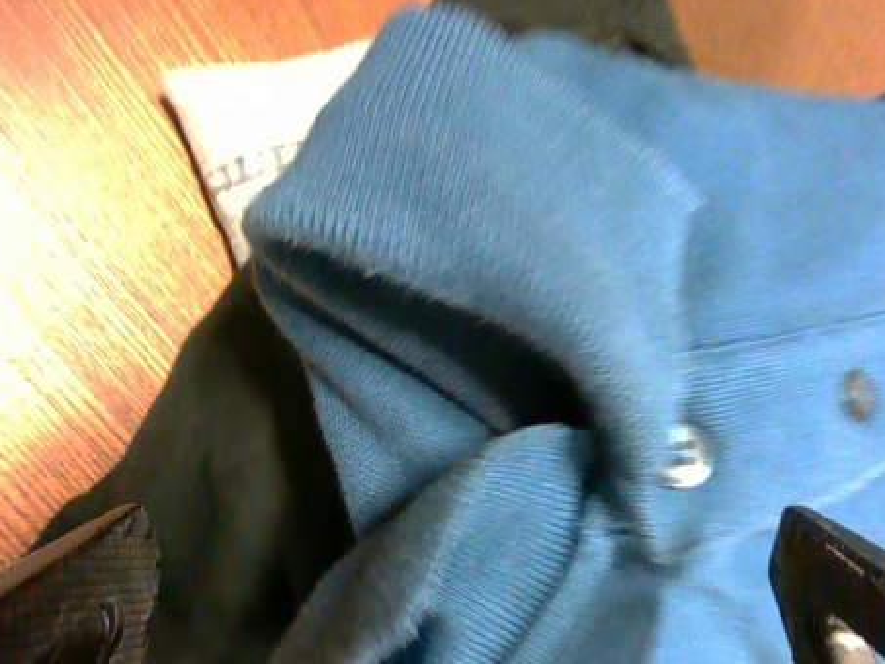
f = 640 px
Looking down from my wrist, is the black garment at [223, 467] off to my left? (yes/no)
yes

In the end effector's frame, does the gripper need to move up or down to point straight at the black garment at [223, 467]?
down

